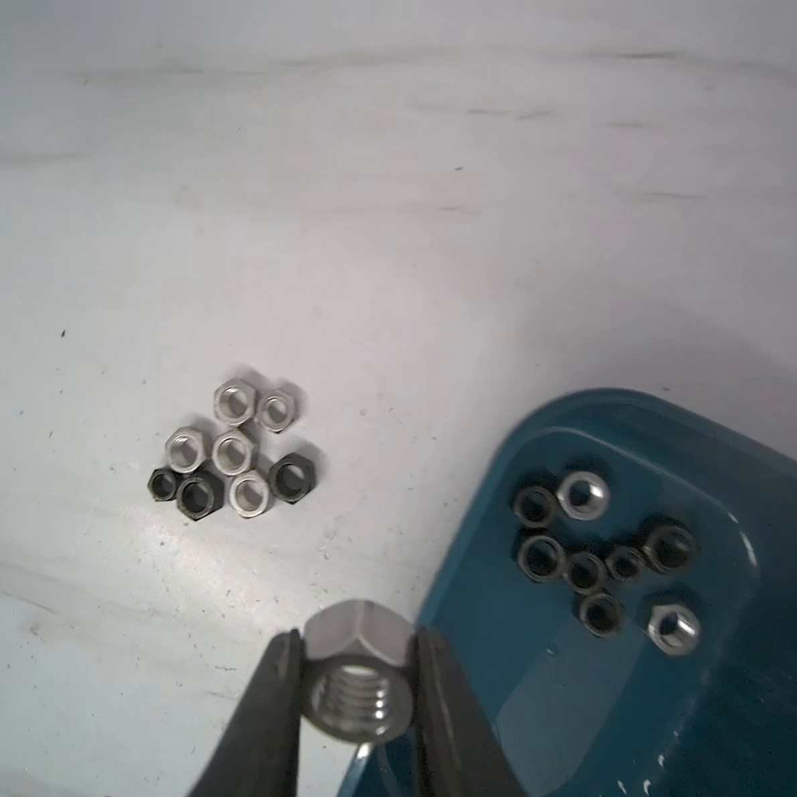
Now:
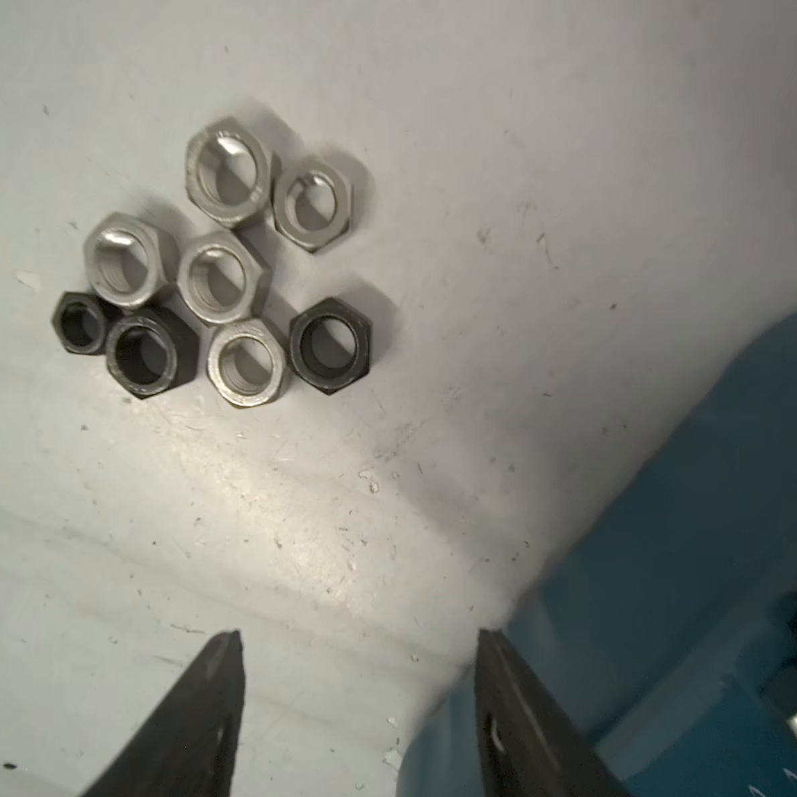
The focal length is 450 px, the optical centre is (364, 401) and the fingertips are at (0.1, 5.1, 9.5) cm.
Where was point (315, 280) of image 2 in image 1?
[282, 445]
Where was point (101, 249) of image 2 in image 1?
[173, 446]
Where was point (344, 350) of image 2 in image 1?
[299, 479]
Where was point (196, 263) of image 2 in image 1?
[221, 446]
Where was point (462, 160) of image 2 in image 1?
[346, 378]
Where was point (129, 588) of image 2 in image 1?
[188, 644]
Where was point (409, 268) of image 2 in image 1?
[328, 433]
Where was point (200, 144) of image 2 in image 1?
[220, 392]
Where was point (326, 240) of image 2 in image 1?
[284, 426]
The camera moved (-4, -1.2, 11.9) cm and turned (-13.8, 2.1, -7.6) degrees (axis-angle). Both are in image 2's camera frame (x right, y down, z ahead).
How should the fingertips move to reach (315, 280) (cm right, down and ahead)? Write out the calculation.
Same point in image 1: (282, 445)
Lens distortion: small
With the camera's turn undone = (282, 445) rotated by (13.8, -2.1, 7.6) degrees = (266, 324)
Disparity in x = 266 - 315 = -49 px
Pixels from centre = 266 - 364 = -98 px
Depth = (focal length * move right - pixels from centre * move ahead) / disparity = (450 * (-4) - (-98) * 11.9) / (-49) = (-1800 - (-1166.2)) / (-49) = -633.8 / (-49) = 12.9 cm
Right of the camera ~ -1.4 cm
Down from the camera ~ -3.2 cm
Offset = (right, down, depth) - fingertips = (-1.4, -3.2, 12.9) - (0.1, 5.1, 9.5) = (-1.5, -8.3, 3.4) cm
Between the fingers? no
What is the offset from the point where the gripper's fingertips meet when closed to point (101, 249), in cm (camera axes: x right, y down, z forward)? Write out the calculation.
Same point in image 1: (173, 446)
Lens distortion: small, but non-square pixels can throw off triangulation
Estimated depth ~ 13.0 cm
Right of the camera ~ -7.6 cm
Down from the camera ~ -4.1 cm
Offset = (right, down, depth) - fingertips = (-7.6, -4.1, 13.0) - (0.1, 5.1, 9.5) = (-7.7, -9.2, 3.5) cm
Between the fingers? no
